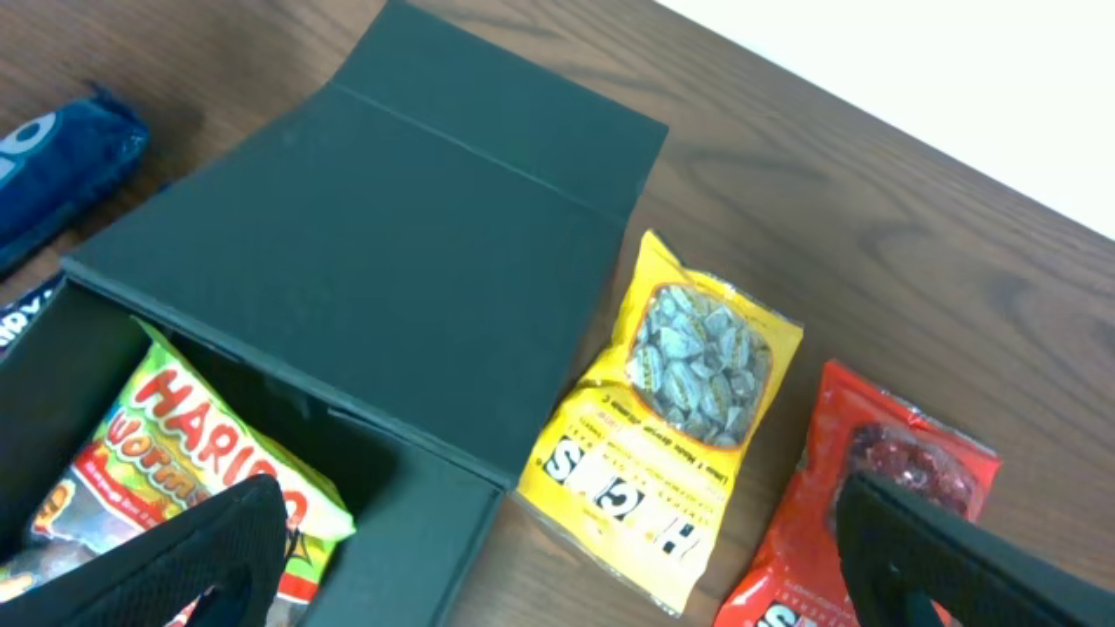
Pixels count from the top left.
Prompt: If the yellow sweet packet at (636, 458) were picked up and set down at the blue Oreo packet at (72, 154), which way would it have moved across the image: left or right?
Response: left

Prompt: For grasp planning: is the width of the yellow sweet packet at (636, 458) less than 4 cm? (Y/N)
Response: N

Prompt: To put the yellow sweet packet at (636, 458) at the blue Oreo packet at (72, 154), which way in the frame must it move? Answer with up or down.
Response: up

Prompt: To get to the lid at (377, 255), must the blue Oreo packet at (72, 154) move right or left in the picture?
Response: right

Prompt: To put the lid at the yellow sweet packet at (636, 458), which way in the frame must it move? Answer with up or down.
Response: down

